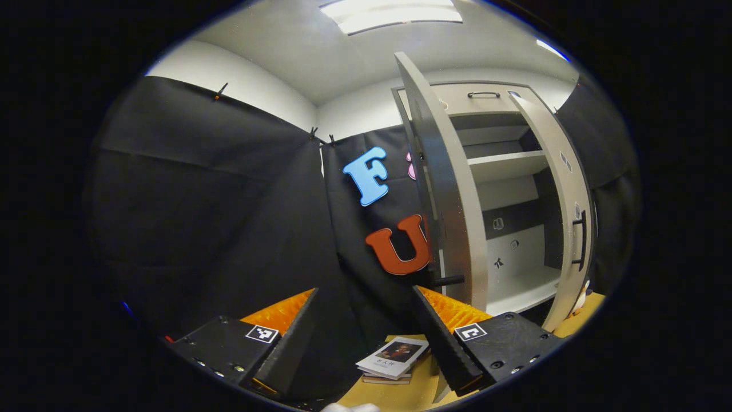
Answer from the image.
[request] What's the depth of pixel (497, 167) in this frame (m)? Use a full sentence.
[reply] The estimated depth of pixel (497, 167) from the camera is 0.375 m.
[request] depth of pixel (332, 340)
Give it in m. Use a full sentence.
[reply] Pixel (332, 340) appears at a camera distance of 0.690 m.
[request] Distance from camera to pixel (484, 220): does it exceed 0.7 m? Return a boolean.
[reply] False
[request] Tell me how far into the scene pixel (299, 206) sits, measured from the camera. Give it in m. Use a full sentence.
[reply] From the viewpoint of this photo, pixel (299, 206) is 0.776 m away.
